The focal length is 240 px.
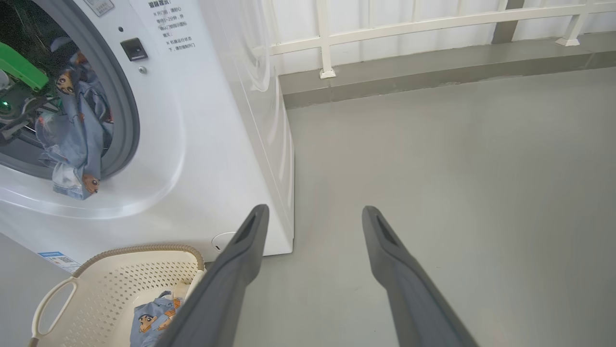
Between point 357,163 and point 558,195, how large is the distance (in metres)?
0.495

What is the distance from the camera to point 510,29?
3.441 feet

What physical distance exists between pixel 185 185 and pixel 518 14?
135.8 centimetres

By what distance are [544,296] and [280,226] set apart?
493mm

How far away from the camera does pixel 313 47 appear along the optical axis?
975 mm

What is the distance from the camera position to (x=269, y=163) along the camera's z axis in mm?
395

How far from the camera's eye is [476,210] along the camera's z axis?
55.6cm

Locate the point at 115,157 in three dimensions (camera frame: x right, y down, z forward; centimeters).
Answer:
(-28.9, -2.3, 34.8)

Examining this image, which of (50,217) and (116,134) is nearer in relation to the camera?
(116,134)

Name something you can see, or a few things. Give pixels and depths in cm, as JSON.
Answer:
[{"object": "grey rubber gasket", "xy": [126, 120], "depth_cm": 31.0}, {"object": "big white front-loading washing machine", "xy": [202, 145], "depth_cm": 32.0}]

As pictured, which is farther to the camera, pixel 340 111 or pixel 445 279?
pixel 340 111

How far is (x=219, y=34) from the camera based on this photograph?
0.251 meters

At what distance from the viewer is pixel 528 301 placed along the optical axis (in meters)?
0.401

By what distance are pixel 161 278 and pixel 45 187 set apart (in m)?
0.272

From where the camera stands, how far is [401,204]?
0.603 metres

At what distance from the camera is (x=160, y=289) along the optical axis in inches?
20.32

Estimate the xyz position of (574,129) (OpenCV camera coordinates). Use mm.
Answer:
(826, -133, 693)

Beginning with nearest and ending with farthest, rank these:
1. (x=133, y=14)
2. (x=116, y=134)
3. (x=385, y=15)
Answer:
(x=133, y=14)
(x=116, y=134)
(x=385, y=15)
